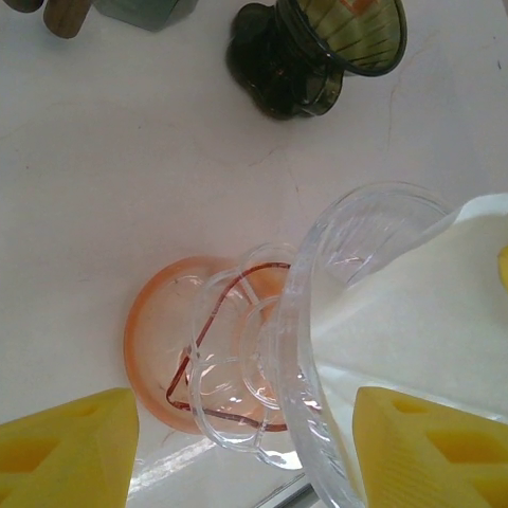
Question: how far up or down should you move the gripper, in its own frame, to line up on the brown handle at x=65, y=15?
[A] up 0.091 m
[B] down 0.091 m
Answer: [A]

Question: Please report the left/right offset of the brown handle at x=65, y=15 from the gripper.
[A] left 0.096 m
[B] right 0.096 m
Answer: [A]

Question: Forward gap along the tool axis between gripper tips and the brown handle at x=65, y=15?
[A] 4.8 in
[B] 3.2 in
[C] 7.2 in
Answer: [C]

